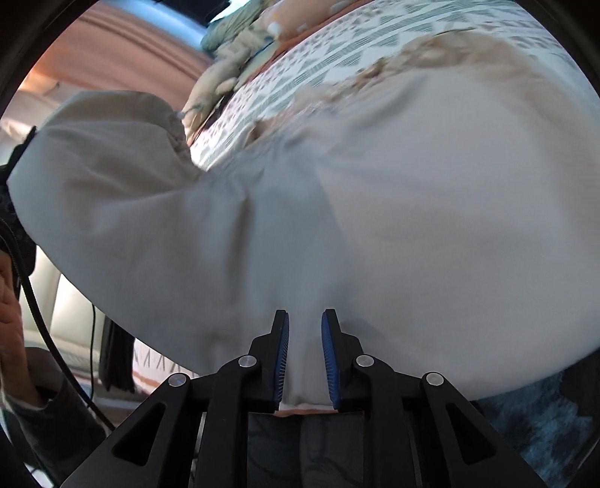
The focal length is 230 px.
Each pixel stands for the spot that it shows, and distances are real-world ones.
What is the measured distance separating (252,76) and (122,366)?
1166 mm

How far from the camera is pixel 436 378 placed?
0.217 feet

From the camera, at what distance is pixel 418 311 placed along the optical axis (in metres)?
0.124

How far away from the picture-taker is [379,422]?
49mm

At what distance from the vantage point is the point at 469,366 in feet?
0.303

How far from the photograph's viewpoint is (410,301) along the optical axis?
128mm

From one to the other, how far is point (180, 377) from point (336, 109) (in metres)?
0.262

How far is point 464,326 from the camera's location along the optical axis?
10.3 centimetres

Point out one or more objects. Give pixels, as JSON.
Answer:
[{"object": "garment", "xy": [411, 210]}]

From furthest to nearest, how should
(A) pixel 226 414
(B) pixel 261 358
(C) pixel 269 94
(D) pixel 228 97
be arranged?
(D) pixel 228 97 > (C) pixel 269 94 > (B) pixel 261 358 > (A) pixel 226 414

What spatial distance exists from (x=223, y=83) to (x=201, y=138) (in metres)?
0.507

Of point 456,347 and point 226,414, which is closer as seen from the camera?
point 226,414

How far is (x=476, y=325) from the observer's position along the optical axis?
98 millimetres

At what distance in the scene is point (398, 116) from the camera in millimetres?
158

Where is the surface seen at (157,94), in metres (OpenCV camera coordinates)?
(-1.110, -1.252, 1.157)

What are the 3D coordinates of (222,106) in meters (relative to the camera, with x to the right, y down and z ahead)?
(-0.343, -0.651, 0.787)

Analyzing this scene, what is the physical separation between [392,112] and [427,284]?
14.7 centimetres

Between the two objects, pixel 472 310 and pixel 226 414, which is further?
pixel 472 310
